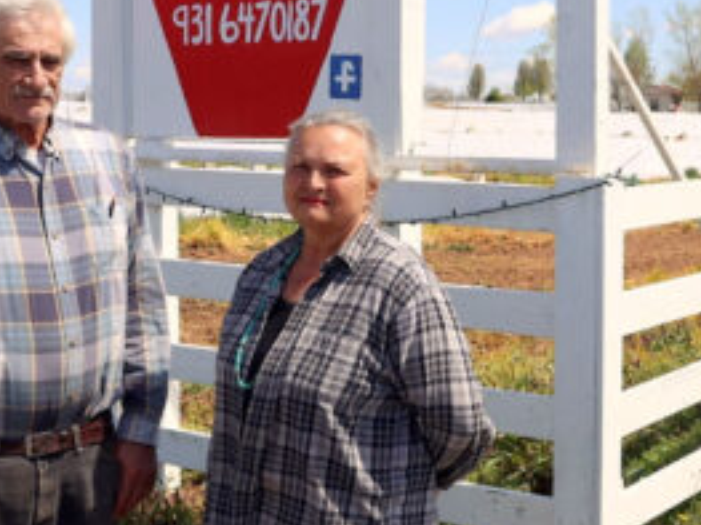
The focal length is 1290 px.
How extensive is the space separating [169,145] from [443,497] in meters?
1.95

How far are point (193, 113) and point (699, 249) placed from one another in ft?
29.2

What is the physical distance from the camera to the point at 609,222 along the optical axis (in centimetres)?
404

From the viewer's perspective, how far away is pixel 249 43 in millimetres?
5042

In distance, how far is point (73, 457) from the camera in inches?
117

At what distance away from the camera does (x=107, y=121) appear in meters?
5.59

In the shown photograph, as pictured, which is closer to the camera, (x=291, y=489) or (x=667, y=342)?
(x=291, y=489)

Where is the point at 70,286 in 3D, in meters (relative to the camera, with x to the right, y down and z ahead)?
(-0.62, 0.05, 2.89)

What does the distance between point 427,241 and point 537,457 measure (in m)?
9.65

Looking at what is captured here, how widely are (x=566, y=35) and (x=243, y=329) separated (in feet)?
6.19

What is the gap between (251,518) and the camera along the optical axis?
9.01 feet

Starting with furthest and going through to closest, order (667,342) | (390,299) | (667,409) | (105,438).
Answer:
(667,342)
(667,409)
(105,438)
(390,299)

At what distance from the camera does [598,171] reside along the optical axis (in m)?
4.08

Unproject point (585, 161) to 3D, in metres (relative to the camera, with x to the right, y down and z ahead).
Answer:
(0.75, -0.33, 4.09)

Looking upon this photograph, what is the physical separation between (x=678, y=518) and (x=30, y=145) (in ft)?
10.0

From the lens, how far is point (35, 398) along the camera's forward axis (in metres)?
2.84

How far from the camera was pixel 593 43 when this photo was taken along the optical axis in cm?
411

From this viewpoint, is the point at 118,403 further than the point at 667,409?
No

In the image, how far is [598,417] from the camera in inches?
161

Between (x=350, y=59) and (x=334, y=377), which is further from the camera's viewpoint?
(x=350, y=59)

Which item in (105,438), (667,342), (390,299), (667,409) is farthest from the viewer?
(667,342)

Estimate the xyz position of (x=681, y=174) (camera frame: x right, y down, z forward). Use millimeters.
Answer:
(1269, -338, 4883)

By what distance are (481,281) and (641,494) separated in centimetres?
605
